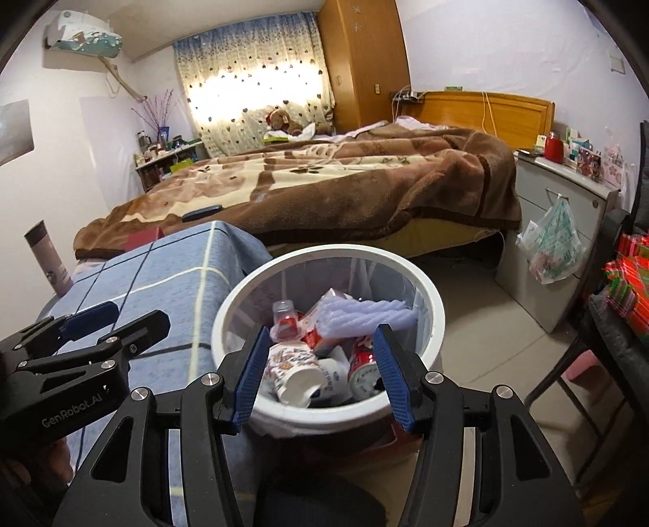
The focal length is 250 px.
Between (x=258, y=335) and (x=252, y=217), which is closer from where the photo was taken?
(x=258, y=335)

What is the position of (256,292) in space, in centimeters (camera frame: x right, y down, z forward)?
(-7.9, 3.0, 32.0)

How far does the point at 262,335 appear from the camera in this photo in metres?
0.112

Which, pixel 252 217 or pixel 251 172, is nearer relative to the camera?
pixel 252 217

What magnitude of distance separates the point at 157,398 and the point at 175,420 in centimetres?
1.2

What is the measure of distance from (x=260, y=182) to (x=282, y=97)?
6.430ft

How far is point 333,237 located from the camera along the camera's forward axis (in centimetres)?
67.7

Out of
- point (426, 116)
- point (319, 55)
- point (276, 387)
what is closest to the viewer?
point (276, 387)

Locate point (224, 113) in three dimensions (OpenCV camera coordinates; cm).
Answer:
(-98.8, -164.6, 214.0)

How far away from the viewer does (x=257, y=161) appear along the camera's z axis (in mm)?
1241

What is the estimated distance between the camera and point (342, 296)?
0.962 ft

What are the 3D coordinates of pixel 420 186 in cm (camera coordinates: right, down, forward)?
(30.4, -24.6, 67.1)

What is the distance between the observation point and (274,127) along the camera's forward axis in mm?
2276

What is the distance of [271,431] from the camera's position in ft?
0.535

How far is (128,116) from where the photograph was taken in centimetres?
163.2

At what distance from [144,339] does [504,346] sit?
93.7 cm

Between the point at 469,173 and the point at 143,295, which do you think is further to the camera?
the point at 469,173

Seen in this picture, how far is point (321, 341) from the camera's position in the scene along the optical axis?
0.930ft

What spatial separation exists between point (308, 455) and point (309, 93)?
2.858 m

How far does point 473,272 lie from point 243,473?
3.694 ft

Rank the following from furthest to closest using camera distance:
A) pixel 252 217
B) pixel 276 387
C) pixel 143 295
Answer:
pixel 252 217 → pixel 143 295 → pixel 276 387

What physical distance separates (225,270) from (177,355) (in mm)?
193

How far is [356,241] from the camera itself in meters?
0.688
